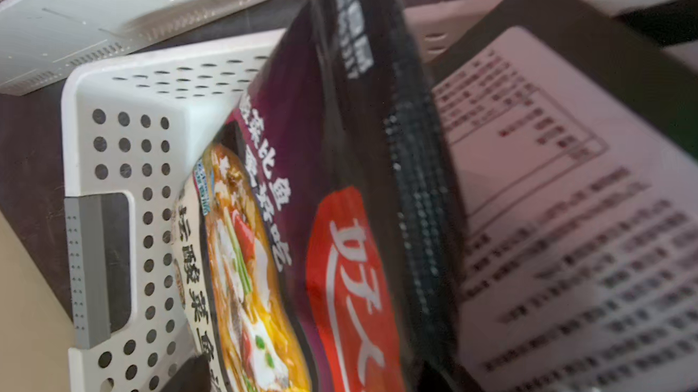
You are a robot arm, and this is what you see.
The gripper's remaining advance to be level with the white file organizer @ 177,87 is 14.8cm.
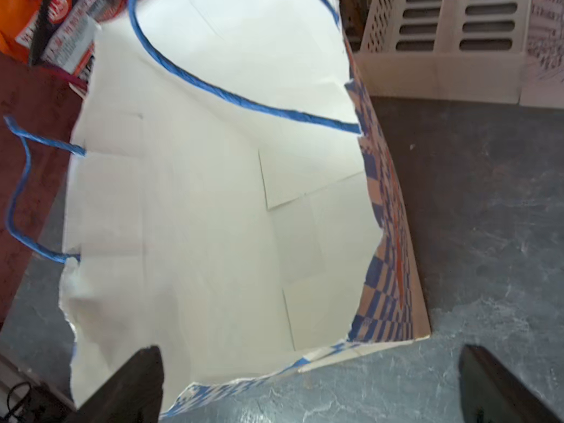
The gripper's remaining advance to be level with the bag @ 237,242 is 25.2cm.
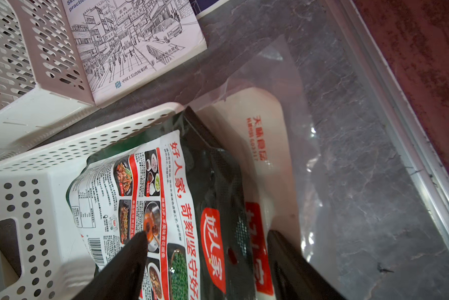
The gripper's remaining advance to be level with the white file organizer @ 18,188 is 13.2cm.
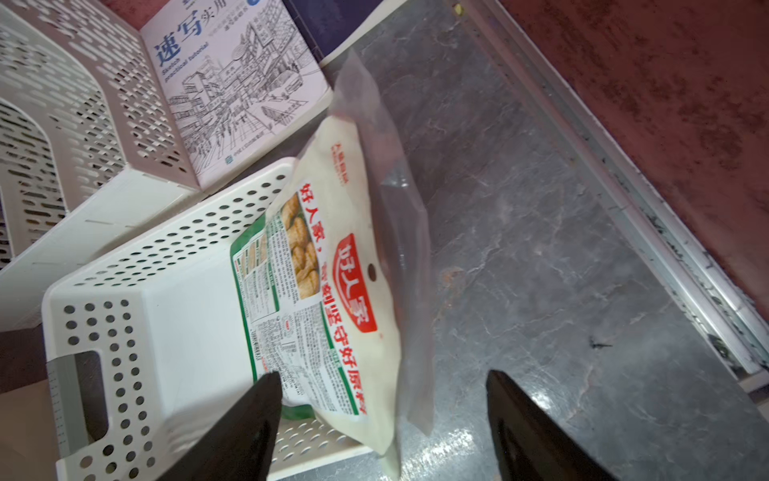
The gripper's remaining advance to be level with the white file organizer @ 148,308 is 19.4cm.
